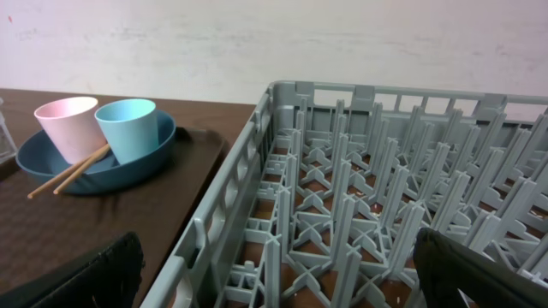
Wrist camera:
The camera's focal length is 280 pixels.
- To look directly at the blue plate at (109, 175), should a person sharing the camera's viewpoint turn left or right?
= left
- In the camera view, which side of the light blue cup at (135, 123), right or left, faces toward the gripper?
= right
- After spinning the image half a turn, is the blue plate at (109, 175) on the left-hand side?
= no
